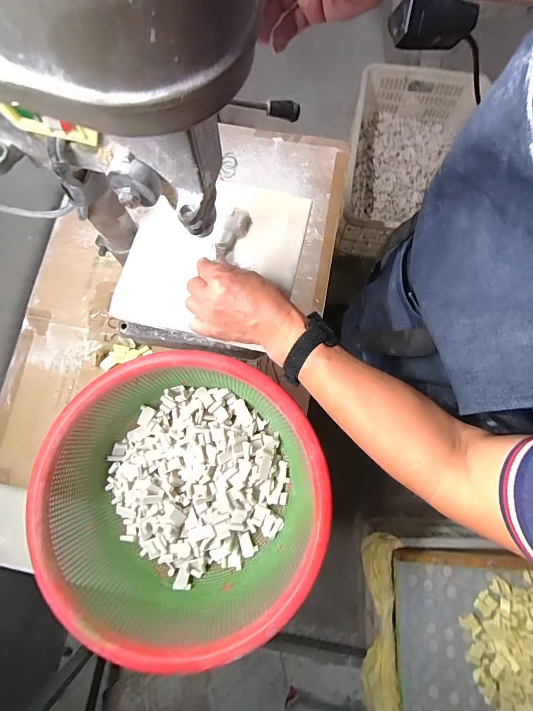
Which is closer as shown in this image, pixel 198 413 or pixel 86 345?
pixel 198 413

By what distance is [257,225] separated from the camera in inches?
17.45

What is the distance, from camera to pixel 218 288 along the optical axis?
1.139 ft

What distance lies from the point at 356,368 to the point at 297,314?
0.273 feet

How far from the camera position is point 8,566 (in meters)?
0.625

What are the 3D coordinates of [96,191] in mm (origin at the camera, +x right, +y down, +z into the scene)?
(-178, -173, 350)

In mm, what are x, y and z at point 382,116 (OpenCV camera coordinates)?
(464, -953, 1328)

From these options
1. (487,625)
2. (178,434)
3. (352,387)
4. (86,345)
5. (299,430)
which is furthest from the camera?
(487,625)

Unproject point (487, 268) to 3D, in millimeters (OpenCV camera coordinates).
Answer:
(152, -59, 229)

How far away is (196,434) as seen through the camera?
1.922 ft

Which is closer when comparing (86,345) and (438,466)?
(438,466)

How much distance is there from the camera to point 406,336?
403mm

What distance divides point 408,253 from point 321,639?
1.265 meters

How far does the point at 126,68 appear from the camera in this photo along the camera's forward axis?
151 mm

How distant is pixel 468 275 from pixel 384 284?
282mm

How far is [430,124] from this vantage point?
132.1 cm

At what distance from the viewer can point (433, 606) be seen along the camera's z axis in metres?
0.837

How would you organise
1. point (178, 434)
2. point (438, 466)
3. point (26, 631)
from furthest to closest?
point (26, 631) > point (178, 434) > point (438, 466)

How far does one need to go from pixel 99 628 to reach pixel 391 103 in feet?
5.801

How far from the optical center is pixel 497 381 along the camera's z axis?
0.207 meters

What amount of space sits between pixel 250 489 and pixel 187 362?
260 millimetres

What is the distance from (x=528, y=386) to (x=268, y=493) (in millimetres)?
496
